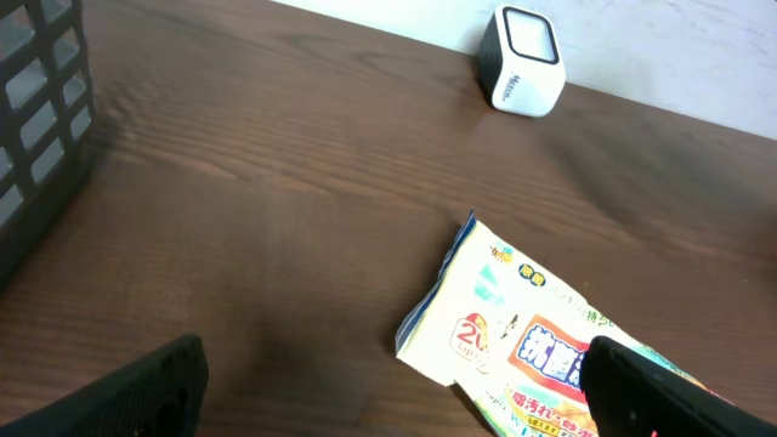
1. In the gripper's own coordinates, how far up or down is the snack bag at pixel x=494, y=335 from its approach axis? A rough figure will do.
Down 9 cm.
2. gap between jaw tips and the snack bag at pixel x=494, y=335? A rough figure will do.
About 15 cm.
